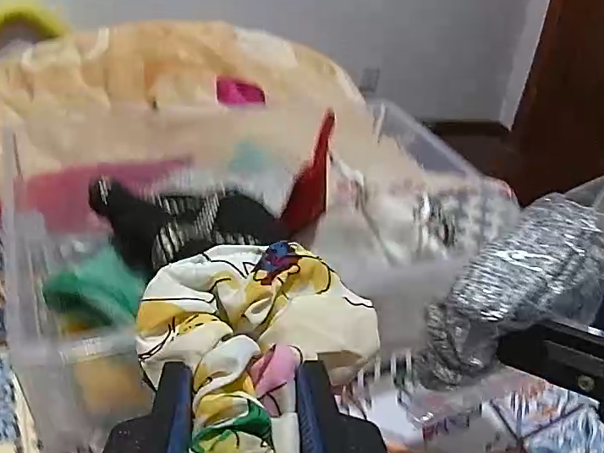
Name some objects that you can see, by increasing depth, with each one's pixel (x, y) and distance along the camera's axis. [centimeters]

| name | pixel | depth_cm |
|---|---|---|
| green cloth | [100, 290] | 20.1 |
| black patterned cloth | [151, 232] | 21.2 |

